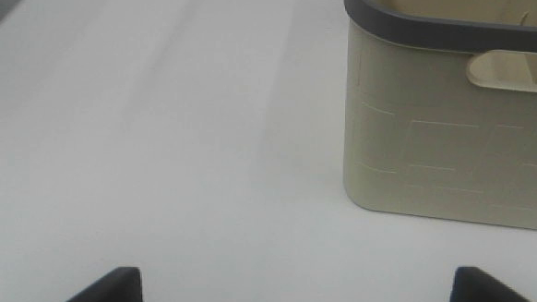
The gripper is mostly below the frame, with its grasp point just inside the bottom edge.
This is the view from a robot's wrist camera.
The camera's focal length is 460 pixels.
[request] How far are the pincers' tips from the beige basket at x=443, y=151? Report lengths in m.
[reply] Close to 0.262 m.
